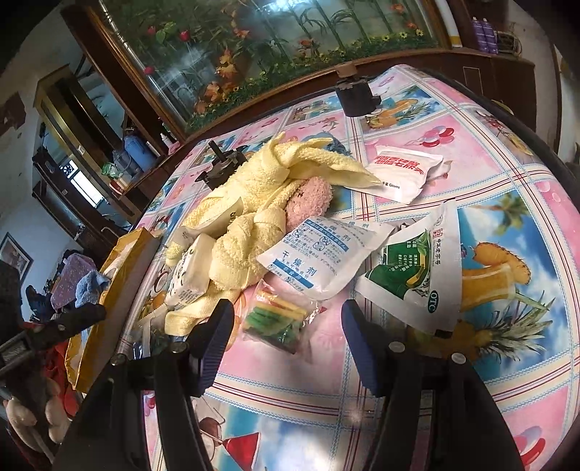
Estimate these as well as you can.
The white desiccant pack at (319, 254) — depth?
Answer: 13.6 cm
am i right that the point at (111, 286) is further from camera than the pink plush at (308, 203)
Answer: Yes
I want the depth gap: how far behind the point at (236, 115) is the point at (181, 153)?
Answer: 21.1 cm
Depth reading at the point at (142, 196)?
Answer: 187.2 cm
What's the z-distance of the yellow towel at (254, 203) from the camera?
Answer: 19.9 cm
In this picture, how far from the camera is the white red-lettered glove pack at (402, 170)?
Answer: 16.9 cm
Which of the point at (312, 63) and the point at (444, 368) is the camera farther from?
Answer: The point at (312, 63)
